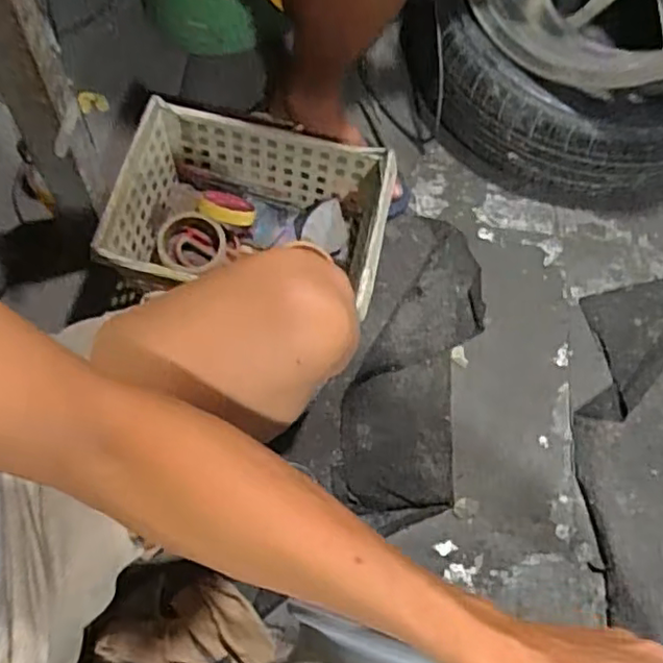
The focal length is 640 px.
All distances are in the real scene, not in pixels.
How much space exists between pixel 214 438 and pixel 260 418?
9.5 cm

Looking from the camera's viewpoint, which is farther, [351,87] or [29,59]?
[351,87]

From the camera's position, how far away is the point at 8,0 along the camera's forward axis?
1.751 feet

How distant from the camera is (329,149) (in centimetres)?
84.4

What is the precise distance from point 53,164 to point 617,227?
78.1 cm

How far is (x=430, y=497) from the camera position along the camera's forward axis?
794 mm

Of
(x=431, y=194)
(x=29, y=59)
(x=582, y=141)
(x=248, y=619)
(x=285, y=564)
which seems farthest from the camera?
(x=431, y=194)

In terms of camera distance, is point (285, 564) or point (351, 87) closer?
point (285, 564)

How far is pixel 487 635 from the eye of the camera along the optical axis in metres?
0.315

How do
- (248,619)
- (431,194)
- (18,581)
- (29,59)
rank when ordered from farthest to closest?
(431,194) > (248,619) > (29,59) > (18,581)

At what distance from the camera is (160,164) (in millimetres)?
868

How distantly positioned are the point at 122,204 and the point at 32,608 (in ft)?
1.614

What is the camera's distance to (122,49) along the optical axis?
1172mm

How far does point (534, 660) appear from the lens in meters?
0.315

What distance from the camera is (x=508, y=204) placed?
3.224 ft

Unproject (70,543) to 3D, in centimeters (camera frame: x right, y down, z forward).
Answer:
(-18.9, 15.3, 45.4)

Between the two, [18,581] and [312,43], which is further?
[312,43]

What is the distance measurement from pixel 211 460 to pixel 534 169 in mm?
773

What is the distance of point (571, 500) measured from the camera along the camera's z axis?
2.659 ft

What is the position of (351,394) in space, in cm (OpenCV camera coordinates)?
(2.7, 8.4, 85.1)

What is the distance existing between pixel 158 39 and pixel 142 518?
3.652 feet

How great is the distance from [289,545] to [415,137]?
818 millimetres

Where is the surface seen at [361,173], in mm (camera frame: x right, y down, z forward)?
(39, -209, 861)
